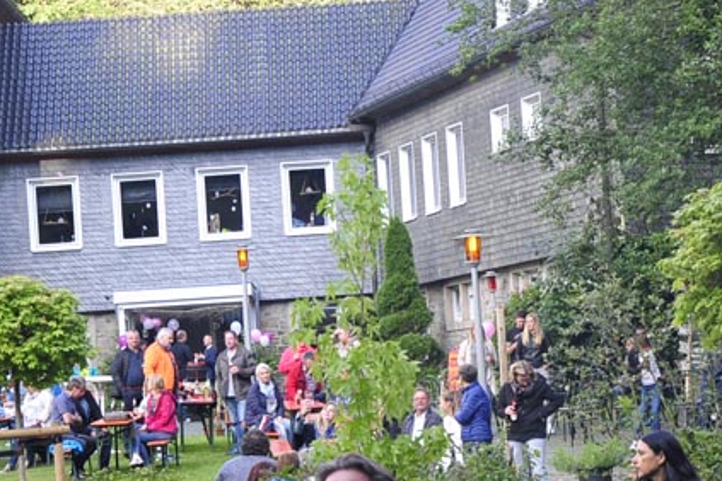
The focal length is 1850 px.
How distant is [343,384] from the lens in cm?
1026

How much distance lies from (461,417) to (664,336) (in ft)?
20.2

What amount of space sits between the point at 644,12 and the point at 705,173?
233 centimetres

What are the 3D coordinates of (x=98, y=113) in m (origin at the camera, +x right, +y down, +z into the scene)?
(-6.24, -3.02, 43.73)

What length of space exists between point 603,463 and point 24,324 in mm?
7031

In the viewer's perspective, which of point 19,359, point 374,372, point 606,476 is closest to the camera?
point 374,372

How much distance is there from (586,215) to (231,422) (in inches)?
306

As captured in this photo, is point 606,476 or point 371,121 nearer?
point 606,476

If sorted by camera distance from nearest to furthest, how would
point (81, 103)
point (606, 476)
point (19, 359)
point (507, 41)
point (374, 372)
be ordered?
point (374, 372)
point (19, 359)
point (606, 476)
point (507, 41)
point (81, 103)

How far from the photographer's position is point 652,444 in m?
9.61

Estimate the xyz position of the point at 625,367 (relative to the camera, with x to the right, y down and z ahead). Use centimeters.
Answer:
(288, 139, 2038)

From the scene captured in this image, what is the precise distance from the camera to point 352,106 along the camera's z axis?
43.8m

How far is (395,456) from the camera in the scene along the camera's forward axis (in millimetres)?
10105

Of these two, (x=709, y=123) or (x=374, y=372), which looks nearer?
(x=374, y=372)

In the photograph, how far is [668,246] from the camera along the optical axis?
2678 centimetres

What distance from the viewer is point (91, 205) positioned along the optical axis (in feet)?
142

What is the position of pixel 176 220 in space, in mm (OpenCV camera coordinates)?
(-4356, -466, 43612)

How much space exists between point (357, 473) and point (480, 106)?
32797mm

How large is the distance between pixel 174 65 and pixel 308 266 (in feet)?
19.9

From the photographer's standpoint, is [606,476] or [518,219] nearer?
[606,476]

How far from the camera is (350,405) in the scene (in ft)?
33.9

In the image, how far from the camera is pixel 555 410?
20543mm

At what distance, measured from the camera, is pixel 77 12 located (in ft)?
182
